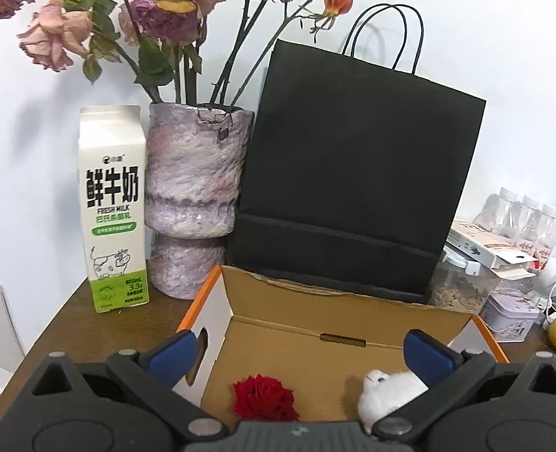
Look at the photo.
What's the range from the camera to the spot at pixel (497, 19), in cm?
Somewhere near 35.3 cm.

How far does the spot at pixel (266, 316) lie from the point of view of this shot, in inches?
Around 14.8 in.

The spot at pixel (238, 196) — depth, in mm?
Looks like 373 mm.

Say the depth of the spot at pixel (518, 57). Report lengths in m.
Its depth is about 0.372 m.

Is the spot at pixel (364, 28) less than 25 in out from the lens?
yes

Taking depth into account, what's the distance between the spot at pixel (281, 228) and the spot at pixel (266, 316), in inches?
That's roughly 4.2 in.

